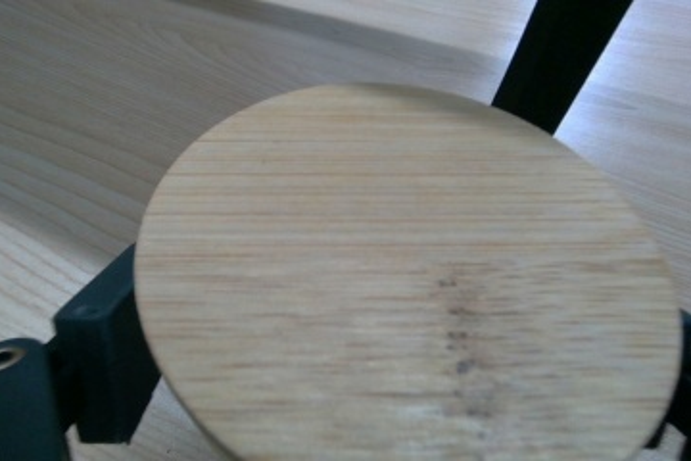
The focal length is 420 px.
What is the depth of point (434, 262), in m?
0.049
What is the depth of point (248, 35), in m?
0.261
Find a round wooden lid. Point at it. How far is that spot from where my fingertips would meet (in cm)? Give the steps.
Where the fingertips would meet: at (343, 254), depth ≈ 11.2 cm
Round wooden lid: at (405, 292), depth ≈ 4.6 cm
Forward = object depth - fingertip depth = 4.6 - 11.2 = -6.6 cm
Right of the fingertips ≈ 0.2 cm
Down from the fingertips ≈ 0.0 cm
Straight-line distance = sqrt(forward^2 + right^2 + down^2) = sqrt((-6.6)^2 + 0.2^2 + 0.0^2) = 6.6 cm
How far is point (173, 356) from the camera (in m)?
0.041
